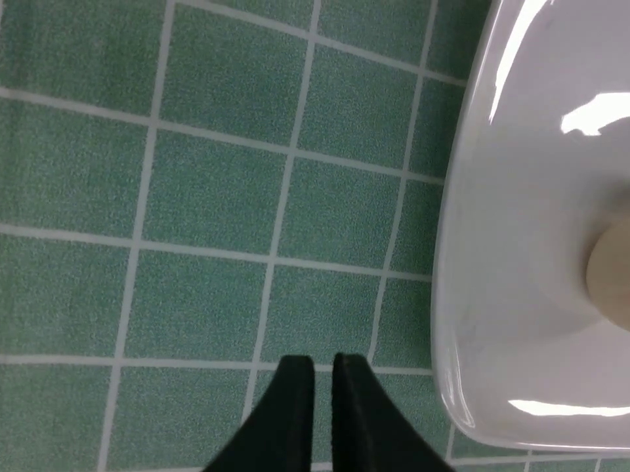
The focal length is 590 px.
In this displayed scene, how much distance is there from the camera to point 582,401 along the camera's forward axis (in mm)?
289

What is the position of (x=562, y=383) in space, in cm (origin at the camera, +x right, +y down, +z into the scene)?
(11.6, 6.9, 28.1)

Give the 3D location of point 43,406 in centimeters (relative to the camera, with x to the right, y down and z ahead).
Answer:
(-8.8, 5.5, 19.0)

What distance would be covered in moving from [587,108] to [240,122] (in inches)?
6.15

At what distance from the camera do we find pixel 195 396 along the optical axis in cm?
21.2

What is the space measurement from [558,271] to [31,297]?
8.49 inches

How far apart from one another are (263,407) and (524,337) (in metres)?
0.202

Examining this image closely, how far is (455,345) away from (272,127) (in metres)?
0.112

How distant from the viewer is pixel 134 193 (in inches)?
7.70

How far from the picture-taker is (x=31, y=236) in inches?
7.22

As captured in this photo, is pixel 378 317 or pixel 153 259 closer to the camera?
pixel 153 259

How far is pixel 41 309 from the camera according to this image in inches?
7.36

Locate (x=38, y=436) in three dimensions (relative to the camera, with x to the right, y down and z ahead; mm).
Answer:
(-90, 65, 191)

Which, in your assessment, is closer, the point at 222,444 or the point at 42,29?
the point at 42,29

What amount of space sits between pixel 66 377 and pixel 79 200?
58 mm

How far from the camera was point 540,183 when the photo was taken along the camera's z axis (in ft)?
0.848

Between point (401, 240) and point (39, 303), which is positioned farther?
point (401, 240)

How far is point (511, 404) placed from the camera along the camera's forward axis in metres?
0.266

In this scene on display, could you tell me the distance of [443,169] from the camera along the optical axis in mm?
249

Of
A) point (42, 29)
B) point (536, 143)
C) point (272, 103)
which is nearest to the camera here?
point (42, 29)

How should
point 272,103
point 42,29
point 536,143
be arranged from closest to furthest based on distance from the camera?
point 42,29, point 272,103, point 536,143

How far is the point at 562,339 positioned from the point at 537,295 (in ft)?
0.094

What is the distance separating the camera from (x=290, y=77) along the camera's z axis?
21.5 cm
